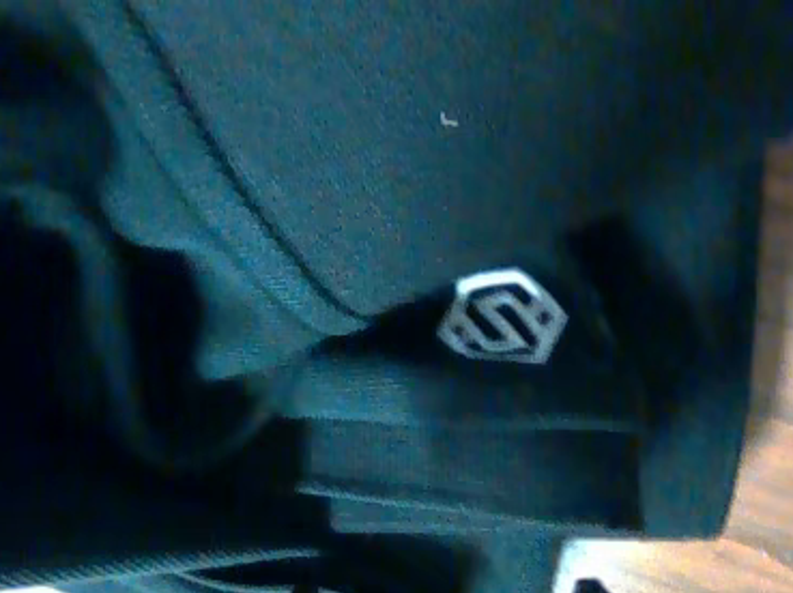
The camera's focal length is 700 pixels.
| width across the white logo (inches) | 0.6 |
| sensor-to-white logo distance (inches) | 4.0 |
